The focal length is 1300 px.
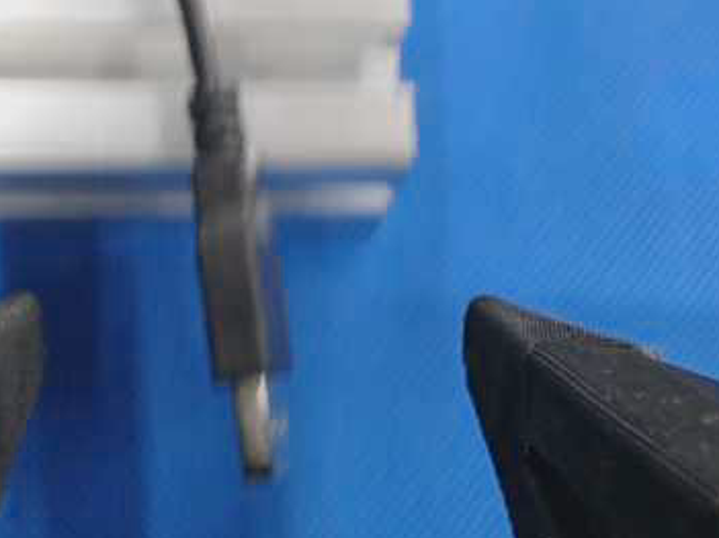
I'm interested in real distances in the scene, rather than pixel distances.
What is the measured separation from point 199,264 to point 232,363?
0.01 metres

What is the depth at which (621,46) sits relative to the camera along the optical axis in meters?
0.22

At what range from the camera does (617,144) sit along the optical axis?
213 mm

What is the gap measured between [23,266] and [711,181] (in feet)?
0.36

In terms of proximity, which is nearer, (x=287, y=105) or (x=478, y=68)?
(x=287, y=105)

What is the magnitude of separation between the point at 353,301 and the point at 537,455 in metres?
0.07

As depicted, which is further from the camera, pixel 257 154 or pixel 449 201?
pixel 449 201

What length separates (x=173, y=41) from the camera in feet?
0.59

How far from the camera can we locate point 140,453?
189 mm

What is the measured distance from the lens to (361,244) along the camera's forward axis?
0.20 metres

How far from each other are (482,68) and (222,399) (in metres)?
0.07

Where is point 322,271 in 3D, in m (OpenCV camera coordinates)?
(-0.006, 0.000, 0.200)

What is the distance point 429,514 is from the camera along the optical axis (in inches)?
7.61

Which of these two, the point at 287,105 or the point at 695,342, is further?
the point at 695,342

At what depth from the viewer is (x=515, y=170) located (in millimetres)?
209

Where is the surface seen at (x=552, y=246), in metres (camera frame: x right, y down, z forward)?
(0.030, -0.003, 0.207)

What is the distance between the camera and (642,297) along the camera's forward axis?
8.17 inches

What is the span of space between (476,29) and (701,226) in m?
0.05

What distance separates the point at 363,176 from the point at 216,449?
4.6 cm

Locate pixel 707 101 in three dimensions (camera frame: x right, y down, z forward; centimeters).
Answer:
(5.6, -2.7, 21.8)

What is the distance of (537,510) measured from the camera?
13.7 cm
